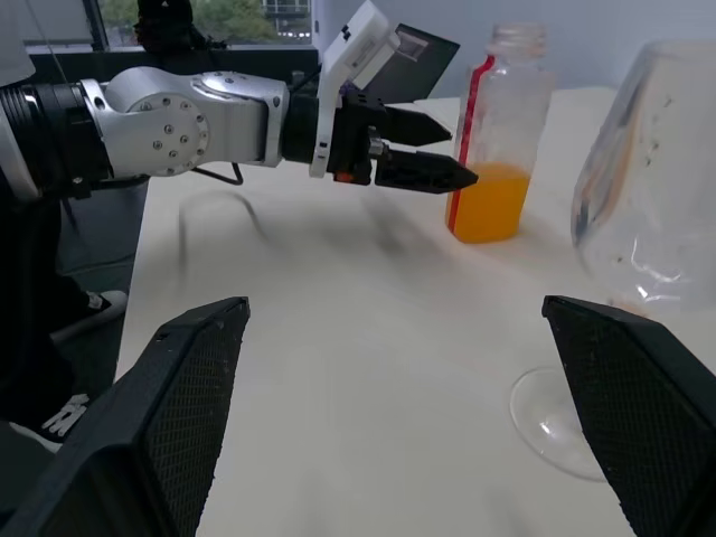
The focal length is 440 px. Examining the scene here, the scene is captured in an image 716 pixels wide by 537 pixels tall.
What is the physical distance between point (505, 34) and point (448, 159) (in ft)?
0.283

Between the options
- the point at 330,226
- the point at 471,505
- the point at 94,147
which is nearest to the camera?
the point at 471,505

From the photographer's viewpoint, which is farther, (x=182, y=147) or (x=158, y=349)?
(x=182, y=147)

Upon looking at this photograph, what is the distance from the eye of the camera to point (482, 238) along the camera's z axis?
1.204 feet

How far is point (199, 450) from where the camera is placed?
0.073 metres

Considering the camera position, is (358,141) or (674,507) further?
(358,141)

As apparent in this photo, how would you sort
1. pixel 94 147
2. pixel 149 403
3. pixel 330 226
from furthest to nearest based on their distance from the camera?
pixel 330 226, pixel 94 147, pixel 149 403

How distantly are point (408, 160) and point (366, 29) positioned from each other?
3.53 inches

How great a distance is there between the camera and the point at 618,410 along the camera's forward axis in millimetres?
76

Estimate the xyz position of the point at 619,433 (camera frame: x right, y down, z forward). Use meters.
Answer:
(0.046, 0.028, 0.076)

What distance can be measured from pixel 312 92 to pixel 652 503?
29.6cm

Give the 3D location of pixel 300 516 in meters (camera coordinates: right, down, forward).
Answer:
(-0.022, 0.105, 0.189)

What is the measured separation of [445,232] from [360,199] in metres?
0.092

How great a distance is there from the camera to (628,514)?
0.242ft

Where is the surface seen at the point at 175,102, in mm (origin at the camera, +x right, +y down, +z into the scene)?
(-111, -106, 276)

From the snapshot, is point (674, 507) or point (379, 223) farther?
point (379, 223)

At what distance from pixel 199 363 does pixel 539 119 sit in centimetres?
31.1

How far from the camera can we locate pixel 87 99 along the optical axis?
0.875ft

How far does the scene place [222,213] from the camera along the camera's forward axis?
402 millimetres

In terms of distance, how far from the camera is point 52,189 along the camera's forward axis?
0.278 meters

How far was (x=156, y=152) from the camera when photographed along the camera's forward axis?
0.288m

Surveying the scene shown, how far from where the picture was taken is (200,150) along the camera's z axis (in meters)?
0.304

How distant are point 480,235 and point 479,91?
0.116 m
